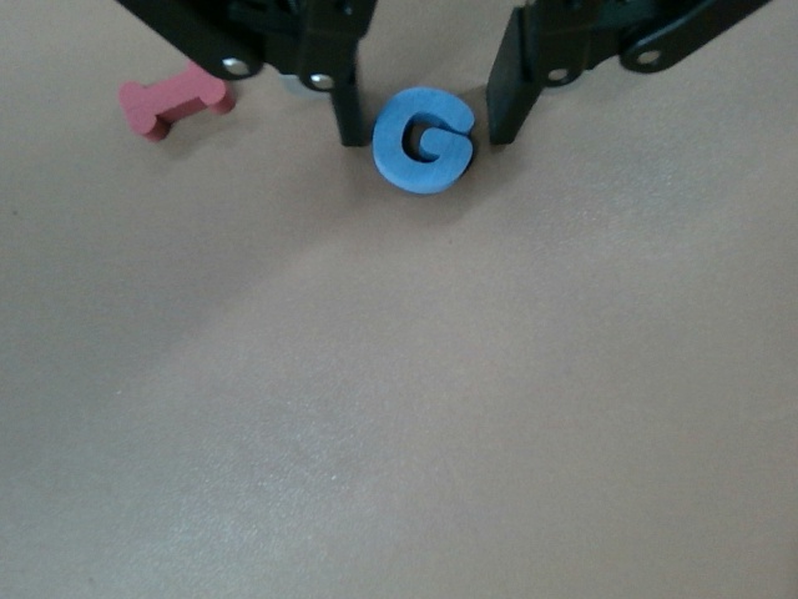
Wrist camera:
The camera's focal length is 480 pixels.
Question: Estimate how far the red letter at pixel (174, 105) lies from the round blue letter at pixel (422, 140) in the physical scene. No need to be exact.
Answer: 8cm

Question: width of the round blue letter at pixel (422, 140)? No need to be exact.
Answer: 3cm

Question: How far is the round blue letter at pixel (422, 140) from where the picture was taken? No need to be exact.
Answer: 15cm

